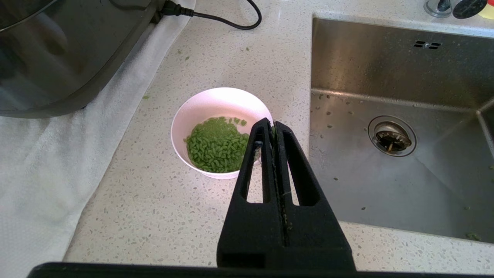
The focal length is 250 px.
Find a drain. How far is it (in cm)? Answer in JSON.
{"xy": [391, 135], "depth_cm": 54.8}
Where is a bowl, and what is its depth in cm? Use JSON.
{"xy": [227, 102], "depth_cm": 31.1}
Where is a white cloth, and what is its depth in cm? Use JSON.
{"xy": [57, 150], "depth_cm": 31.1}
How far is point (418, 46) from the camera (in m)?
0.49
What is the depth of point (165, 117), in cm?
33.9
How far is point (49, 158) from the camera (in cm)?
30.6
